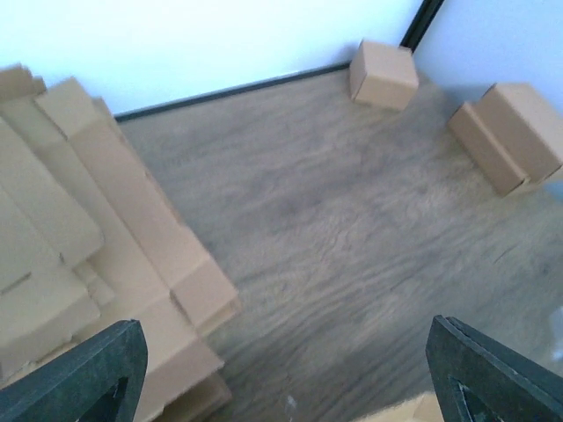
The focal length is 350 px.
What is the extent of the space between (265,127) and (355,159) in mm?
159

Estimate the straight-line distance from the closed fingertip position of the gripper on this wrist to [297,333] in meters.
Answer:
0.323

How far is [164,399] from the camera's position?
283 mm

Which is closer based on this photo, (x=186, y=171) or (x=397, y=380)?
(x=397, y=380)

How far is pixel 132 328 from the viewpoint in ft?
0.289

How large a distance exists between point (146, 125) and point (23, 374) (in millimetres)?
357

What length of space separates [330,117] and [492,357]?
0.585m

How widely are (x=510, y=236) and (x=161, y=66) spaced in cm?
60.8

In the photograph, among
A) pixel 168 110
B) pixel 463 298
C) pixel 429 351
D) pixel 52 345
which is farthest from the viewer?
pixel 168 110

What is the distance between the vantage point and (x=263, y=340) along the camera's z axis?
15.24 inches

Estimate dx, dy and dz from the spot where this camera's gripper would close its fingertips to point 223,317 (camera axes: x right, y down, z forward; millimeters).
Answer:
(-67, 77, 275)

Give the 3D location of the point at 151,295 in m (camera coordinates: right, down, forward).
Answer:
(-0.146, 0.090, 0.376)

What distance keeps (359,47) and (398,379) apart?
0.588m

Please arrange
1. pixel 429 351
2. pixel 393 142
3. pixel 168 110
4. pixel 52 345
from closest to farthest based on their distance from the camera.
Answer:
pixel 429 351 → pixel 52 345 → pixel 168 110 → pixel 393 142

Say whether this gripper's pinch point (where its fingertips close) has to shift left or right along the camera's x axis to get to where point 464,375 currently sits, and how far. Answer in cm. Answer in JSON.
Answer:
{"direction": "right", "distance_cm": 4.0}

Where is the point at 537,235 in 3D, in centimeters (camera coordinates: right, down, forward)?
(42.4, 3.6, 57.3)

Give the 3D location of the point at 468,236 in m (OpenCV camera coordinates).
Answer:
(0.288, 0.036, 0.537)

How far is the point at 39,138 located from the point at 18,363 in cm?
28.8

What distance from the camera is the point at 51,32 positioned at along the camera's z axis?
388 millimetres

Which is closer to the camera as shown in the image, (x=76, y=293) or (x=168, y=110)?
(x=76, y=293)

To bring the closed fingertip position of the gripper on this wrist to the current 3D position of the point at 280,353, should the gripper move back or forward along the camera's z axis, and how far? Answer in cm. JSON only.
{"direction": "forward", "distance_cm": 28.9}

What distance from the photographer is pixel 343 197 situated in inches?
20.64

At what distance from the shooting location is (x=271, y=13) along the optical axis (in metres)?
0.538

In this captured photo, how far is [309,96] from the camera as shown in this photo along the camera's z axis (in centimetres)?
63.4

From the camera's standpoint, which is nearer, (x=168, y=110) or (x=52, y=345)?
(x=52, y=345)

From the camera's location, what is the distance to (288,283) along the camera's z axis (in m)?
0.430

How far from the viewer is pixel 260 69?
24.54 inches
